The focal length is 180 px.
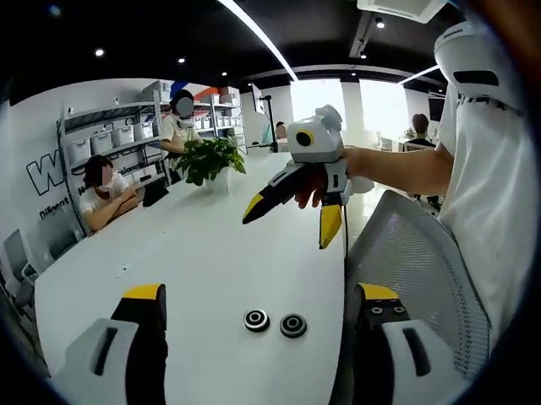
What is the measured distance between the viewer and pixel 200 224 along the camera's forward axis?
0.624 m

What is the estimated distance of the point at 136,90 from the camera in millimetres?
2025

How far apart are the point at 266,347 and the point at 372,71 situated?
6.463 metres

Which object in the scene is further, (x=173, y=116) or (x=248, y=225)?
(x=173, y=116)

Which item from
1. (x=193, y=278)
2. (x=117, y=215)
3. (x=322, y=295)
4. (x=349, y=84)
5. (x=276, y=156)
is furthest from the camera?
(x=349, y=84)

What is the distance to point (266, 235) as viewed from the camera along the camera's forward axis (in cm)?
52.0

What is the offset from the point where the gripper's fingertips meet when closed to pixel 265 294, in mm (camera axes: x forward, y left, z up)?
(210, 6, -117)

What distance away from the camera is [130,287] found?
1.095ft

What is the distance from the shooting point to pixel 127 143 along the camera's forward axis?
162.5 centimetres

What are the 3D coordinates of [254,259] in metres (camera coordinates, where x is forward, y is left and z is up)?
(0.427, 0.030, -0.133)

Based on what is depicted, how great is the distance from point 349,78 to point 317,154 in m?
6.272

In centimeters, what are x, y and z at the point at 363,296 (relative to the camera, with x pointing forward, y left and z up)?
(8.5, -5.7, -5.4)

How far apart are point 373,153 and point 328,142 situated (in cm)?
14.3

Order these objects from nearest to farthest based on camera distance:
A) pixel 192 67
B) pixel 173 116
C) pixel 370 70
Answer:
pixel 173 116 < pixel 192 67 < pixel 370 70

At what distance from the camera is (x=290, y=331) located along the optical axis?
228 millimetres

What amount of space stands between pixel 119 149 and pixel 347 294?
2.456 metres

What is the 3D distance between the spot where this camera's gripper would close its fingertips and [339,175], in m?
0.179

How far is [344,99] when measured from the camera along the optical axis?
181.91 inches

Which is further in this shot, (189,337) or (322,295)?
(322,295)

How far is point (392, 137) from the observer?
4.447m

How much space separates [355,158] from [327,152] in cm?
10.1

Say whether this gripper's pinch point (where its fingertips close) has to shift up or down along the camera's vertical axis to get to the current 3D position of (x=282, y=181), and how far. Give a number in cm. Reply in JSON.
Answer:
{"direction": "up", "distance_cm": 9.4}

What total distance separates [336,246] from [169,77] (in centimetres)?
409.5

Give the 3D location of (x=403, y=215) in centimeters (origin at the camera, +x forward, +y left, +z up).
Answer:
(25.2, -24.5, -1.8)

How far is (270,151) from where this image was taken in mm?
2208

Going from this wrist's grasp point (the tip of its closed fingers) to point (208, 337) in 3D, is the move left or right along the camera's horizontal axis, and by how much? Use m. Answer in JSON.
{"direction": "left", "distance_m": 0.105}

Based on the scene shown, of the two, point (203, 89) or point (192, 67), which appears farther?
point (203, 89)
